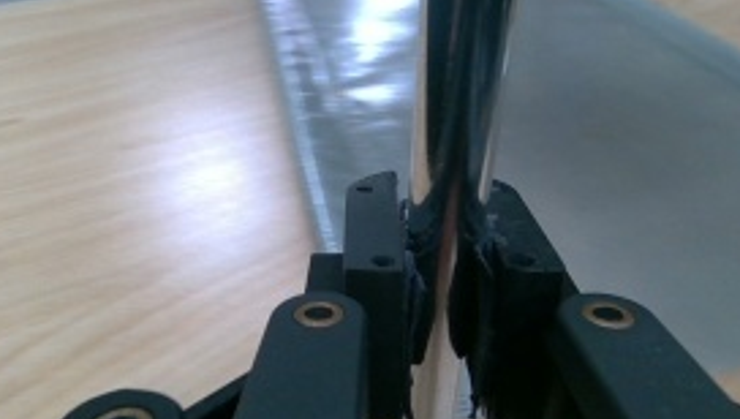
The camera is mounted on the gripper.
please estimate depth for the point at x=77, y=398
=> The camera sees the point at x=77, y=398 at a depth of 0.163 m.
please estimate depth for the point at x=344, y=183
=> The estimated depth of the point at x=344, y=183 from the camera is 0.249 m.
What distance is the point at x=583, y=55 from the camera at?
=> The photo places the point at x=583, y=55 at a depth of 0.358 m.
Say the depth of the point at x=39, y=224.
=> The camera sees the point at x=39, y=224 at a depth of 0.224 m.
Given 0.21 m, is the point at x=575, y=23 nearer the camera than that?
=> No.
how far is it the point at x=118, y=118 to the point at x=39, y=224
=> The point at x=39, y=224 lies at a distance from the point at x=118, y=118 of about 0.085 m.
Distance of the point at x=349, y=289 relative to the point at x=583, y=55?
=> The point at x=349, y=289 lies at a distance from the point at x=583, y=55 of about 0.325 m.
